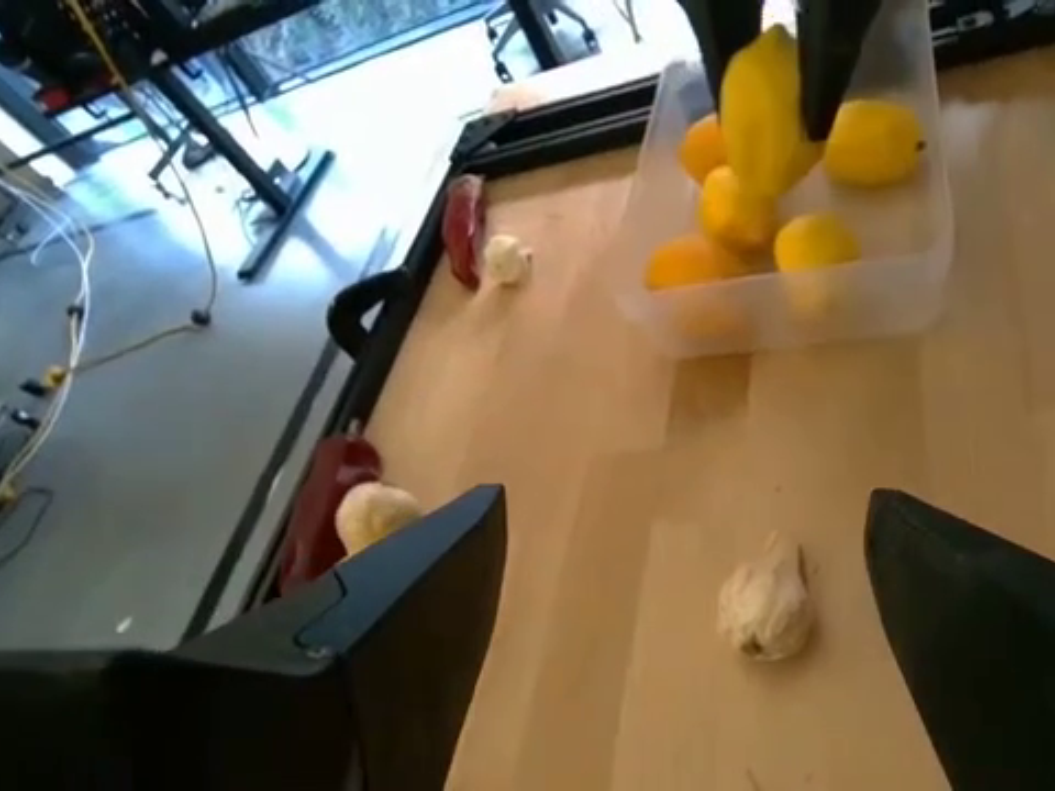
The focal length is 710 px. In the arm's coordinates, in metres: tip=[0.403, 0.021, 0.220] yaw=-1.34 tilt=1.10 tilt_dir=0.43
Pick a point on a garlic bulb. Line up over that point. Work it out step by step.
Garlic bulb: at (765, 598)
Spot straight below the gripper: below the image
Offset right in the image ≈ -0.023 m
Offset up in the image ≈ 0.076 m
Image right, in the arm's axes = (cos(yaw), sin(yaw)) = (cos(-1.34), sin(-1.34)) = (0.229, -0.973)
Image up, in the arm's axes = (-sin(yaw), cos(yaw)) = (0.973, 0.229)
Move = offset right × image right + offset up × image up = -0.023 × (0.229, -0.973) + 0.076 × (0.973, 0.229) = (0.069, 0.040) m
Target = tip + move = (0.403, 0.021) + (0.069, 0.040) = (0.472, 0.061) m
Distance to move = √(0.069² + 0.040²) = 0.080 m
Lined up already (within 0.02 m)? 0.080 ≥ 0.02, so no
